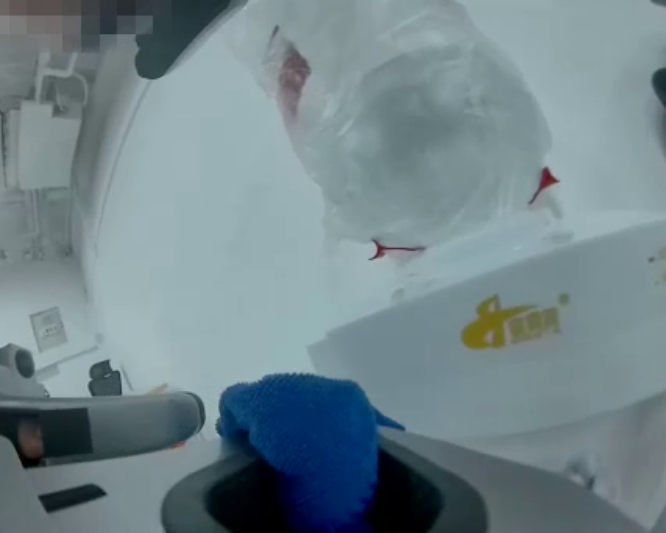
- Please identify which of the point at [343, 254] and the point at [412, 111] is nearest the camera. Answer in a sentence.
- The nearer to the camera, of the point at [343, 254] and the point at [412, 111], is the point at [412, 111].
- I need to know if the point at [117, 318] is closer than 25 inches to the camera.
- Nope.
- i need the depth for the point at [142, 296]
I need it in inches. Answer in a sentence.
- From the viewpoint of this photo, the point at [142, 296] is 43.2 inches away.
- How far is the point at [142, 296] to the point at [169, 387] (inches)? Answer in a sentence.
- The real-world distance between the point at [142, 296] and the point at [169, 387] is approximately 23.2 inches.
- Say the depth of the point at [481, 460]. I need it in inches. Answer in a sentence.
- The point at [481, 460] has a depth from the camera of 2.1 inches.
- For this image, is the point at [169, 387] less than 27 inches away from the camera?
- Nope.
- distance camera the point at [262, 281]
I need it in inches. Answer in a sentence.
- The camera depth at the point at [262, 281] is 22.7 inches.
- Work out how far the point at [343, 254] is from the point at [262, 281]. I need it in inches. Answer in a sentence.
- The direct distance between the point at [343, 254] and the point at [262, 281] works out to 9.4 inches.
